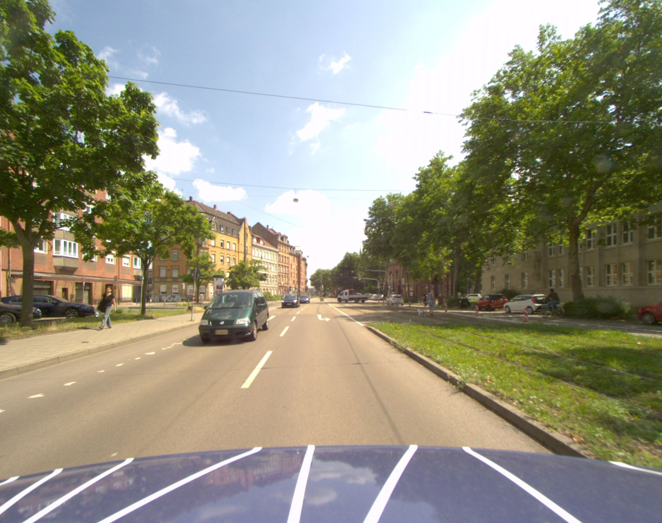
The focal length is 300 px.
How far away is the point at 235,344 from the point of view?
974cm

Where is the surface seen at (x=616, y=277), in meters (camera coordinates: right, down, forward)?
(25.95, 1.66, 29.56)

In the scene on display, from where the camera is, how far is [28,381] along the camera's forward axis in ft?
18.6

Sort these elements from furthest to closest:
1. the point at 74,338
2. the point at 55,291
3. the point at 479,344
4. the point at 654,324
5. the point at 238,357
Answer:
the point at 55,291 > the point at 654,324 > the point at 74,338 > the point at 479,344 > the point at 238,357

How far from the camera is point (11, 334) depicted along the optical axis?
8.99 meters

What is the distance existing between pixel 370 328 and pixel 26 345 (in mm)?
11609

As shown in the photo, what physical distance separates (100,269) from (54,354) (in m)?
33.9

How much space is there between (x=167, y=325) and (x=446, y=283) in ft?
221

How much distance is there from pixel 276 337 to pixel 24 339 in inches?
320

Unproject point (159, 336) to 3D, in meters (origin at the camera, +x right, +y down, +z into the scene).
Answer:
(-6.87, 2.97, 11.38)

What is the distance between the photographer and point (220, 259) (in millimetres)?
65014

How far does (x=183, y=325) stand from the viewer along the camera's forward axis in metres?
14.6

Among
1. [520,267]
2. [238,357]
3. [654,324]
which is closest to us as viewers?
[238,357]

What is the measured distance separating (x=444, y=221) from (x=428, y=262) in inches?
951

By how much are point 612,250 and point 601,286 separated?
3.26 m

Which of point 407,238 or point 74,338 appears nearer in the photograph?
point 74,338

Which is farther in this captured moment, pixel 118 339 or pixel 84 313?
pixel 84 313

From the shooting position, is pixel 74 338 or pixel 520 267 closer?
pixel 74 338

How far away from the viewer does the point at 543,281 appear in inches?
1413

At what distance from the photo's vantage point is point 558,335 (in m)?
10.9

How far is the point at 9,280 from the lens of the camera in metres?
23.9

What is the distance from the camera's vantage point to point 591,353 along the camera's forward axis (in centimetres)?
764

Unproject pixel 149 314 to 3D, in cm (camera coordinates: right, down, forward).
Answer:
(-1250, 363, 1968)
